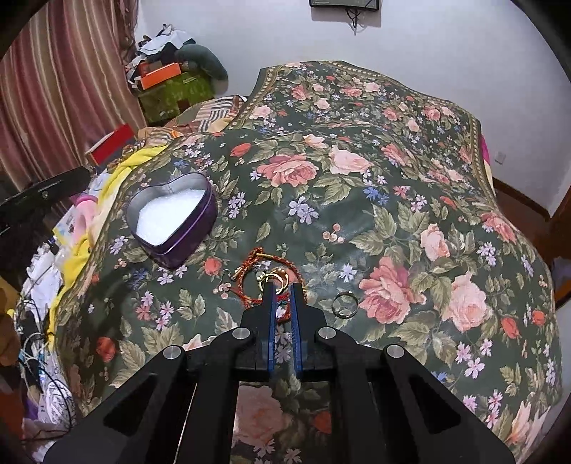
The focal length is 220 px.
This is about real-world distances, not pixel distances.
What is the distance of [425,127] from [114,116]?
1878mm

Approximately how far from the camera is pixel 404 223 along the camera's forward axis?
0.175 metres

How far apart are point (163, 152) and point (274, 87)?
36.6 cm

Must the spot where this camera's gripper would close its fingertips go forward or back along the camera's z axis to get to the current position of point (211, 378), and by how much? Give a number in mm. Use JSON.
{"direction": "back", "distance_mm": 73}

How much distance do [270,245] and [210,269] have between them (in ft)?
0.189

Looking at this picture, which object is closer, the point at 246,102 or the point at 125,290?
the point at 125,290

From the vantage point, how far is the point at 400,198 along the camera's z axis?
0.185m

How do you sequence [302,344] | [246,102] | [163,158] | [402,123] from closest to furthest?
[302,344]
[163,158]
[402,123]
[246,102]

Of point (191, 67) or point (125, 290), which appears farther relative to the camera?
point (191, 67)

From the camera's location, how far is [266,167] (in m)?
0.229

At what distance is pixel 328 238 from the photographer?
18.5 cm

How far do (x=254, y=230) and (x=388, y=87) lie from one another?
0.644m

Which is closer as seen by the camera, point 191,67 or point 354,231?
point 354,231

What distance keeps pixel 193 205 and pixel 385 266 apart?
0.182 meters

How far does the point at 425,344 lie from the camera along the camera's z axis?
113mm

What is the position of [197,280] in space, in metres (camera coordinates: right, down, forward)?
(-0.070, 0.038, 0.179)

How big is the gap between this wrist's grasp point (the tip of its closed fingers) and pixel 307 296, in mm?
48

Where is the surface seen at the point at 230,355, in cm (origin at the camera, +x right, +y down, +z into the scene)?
(-1.7, 4.1, 6.7)

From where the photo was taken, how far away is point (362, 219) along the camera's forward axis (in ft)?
0.609

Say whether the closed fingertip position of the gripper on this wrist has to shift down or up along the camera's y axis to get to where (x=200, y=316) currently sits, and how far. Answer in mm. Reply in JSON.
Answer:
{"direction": "down", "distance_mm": 27}

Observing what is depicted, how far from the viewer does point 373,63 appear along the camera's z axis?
0.919 metres

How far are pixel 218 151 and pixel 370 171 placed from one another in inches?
7.94

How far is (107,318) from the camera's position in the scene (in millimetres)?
147

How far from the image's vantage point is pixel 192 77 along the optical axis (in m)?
1.182

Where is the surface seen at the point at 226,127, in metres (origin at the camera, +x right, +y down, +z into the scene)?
(-0.128, -0.266, 0.485)

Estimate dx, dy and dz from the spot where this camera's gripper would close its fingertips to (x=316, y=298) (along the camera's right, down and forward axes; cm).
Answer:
(2.9, 1.3, 3.9)

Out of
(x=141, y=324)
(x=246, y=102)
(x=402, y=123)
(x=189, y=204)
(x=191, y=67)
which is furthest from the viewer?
(x=191, y=67)
